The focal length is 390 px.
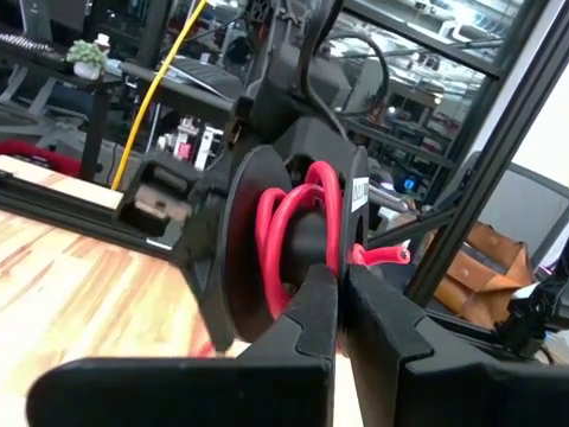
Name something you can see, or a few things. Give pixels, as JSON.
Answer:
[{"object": "black spool", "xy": [256, 242]}]

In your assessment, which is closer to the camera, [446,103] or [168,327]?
[168,327]

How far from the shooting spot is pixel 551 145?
2.21m

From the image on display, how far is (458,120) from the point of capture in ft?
11.82

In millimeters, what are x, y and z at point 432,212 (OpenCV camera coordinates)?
(231, -1, 593)

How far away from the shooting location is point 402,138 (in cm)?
374.1

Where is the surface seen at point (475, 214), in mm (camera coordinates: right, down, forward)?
(295, 1, 580)

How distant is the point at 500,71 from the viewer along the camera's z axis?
3325mm

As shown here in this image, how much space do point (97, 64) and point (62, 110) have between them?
3.957ft

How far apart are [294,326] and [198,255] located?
0.17m

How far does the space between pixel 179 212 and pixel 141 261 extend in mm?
380

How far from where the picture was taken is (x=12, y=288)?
44.2cm

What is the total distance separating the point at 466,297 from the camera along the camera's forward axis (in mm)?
1445

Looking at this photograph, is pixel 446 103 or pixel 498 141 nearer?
pixel 498 141

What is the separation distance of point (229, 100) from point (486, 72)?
10.448ft

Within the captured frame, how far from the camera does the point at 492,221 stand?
1.52 m

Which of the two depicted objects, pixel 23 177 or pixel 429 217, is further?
pixel 23 177

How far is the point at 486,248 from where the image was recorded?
4.930ft
